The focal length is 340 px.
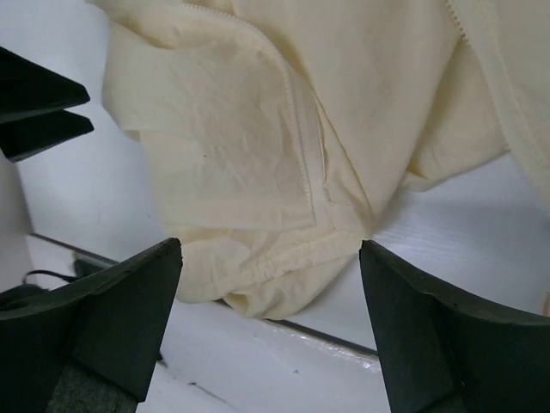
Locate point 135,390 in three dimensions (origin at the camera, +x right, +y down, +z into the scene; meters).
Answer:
(-0.046, 0.058, 0.105)

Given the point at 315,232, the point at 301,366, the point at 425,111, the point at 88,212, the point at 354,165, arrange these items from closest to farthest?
the point at 425,111
the point at 354,165
the point at 315,232
the point at 301,366
the point at 88,212

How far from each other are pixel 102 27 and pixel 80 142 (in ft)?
0.555

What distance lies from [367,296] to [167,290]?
0.264ft

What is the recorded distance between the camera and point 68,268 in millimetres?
599

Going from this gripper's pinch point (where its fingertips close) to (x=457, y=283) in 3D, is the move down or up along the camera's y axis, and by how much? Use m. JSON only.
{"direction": "down", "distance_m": 0.036}

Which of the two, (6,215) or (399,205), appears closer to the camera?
(399,205)

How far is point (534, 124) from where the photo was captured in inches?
7.37

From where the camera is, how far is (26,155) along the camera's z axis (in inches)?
12.22

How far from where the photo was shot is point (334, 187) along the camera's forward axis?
0.874ft

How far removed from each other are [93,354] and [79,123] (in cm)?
31.0

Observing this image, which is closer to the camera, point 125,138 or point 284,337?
point 284,337

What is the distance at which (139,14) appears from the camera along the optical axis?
0.284 metres

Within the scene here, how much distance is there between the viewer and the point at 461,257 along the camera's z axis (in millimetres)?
226

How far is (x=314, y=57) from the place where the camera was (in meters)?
0.250

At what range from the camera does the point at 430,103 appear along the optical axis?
0.214 meters

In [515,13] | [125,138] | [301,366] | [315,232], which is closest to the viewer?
[515,13]

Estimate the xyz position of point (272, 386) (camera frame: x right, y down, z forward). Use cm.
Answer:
(-1.1, 19.6, 36.0)

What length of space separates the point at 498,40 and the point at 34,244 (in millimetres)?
798

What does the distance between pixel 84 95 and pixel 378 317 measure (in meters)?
0.261

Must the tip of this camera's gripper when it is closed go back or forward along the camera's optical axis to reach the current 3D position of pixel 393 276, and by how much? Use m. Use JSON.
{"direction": "back", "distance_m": 0.043}

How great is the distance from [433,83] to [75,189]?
0.524 m

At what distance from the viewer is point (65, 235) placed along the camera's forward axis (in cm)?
58.2

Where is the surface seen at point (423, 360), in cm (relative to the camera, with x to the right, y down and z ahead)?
(3.5, 3.9, 8.3)

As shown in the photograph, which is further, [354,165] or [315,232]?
[315,232]

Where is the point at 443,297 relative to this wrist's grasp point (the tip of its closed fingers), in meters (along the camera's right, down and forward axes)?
(0.046, 0.005, -0.064)

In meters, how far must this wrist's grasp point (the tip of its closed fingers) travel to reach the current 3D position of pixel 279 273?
0.167
